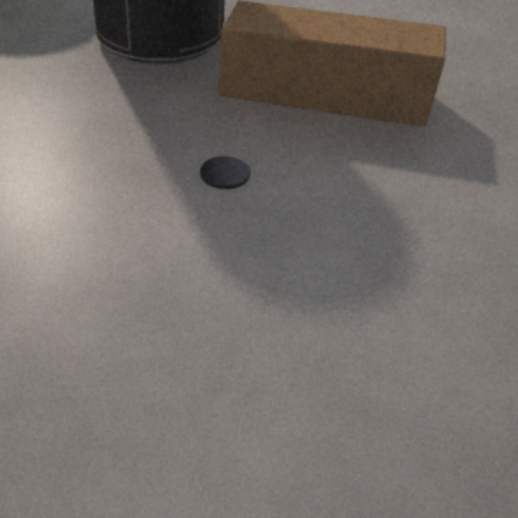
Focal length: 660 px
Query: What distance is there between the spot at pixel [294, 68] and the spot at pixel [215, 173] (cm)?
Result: 6.6
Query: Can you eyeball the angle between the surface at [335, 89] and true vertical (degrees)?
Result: 0
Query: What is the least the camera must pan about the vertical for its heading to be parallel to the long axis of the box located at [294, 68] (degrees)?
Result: 82
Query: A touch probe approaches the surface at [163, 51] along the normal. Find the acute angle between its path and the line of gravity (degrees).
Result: 90
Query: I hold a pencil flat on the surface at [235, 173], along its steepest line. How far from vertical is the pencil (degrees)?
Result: 90
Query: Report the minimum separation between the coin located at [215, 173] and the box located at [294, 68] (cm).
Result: 4.7
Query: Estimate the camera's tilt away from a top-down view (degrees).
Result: 47
